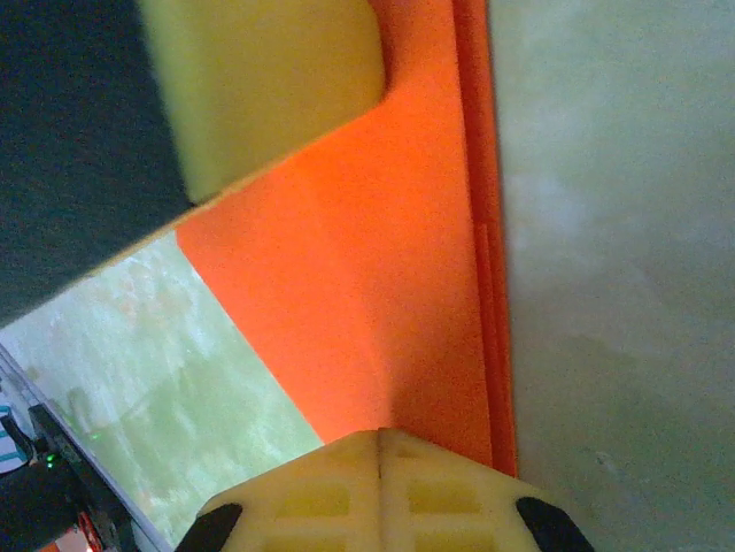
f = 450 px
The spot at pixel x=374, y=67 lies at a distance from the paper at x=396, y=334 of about five centimetres.
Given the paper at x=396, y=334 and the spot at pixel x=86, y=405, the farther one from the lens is the spot at pixel x=86, y=405.
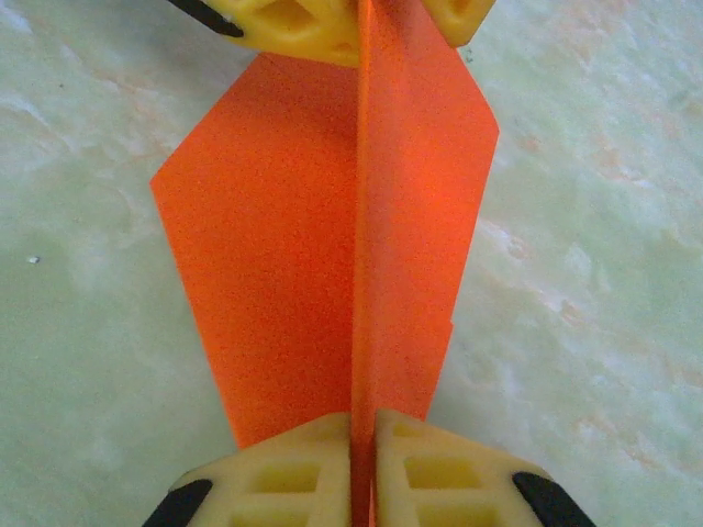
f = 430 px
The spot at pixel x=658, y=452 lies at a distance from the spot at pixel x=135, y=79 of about twenty-one centimetres.
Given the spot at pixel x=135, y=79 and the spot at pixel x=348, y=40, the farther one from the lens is the spot at pixel x=135, y=79.
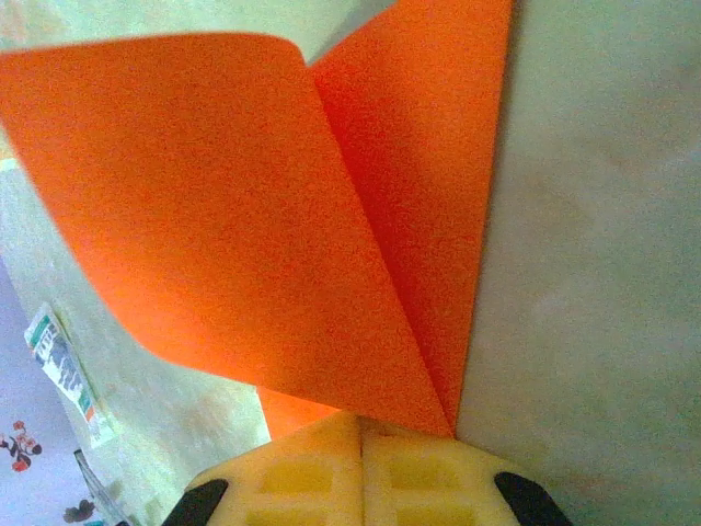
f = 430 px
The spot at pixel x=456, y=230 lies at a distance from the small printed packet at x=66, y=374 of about forty-one centimetres.
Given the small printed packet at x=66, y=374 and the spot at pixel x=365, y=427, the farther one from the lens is the small printed packet at x=66, y=374.
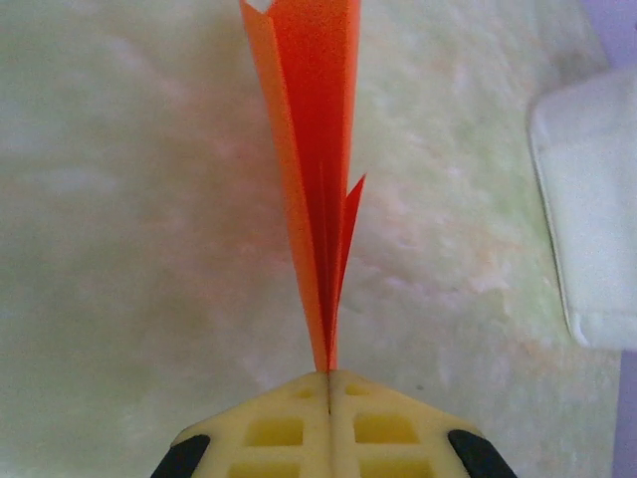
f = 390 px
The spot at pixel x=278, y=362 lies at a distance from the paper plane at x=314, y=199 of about ten centimetres.
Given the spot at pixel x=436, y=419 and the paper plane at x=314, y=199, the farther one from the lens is the paper plane at x=314, y=199.
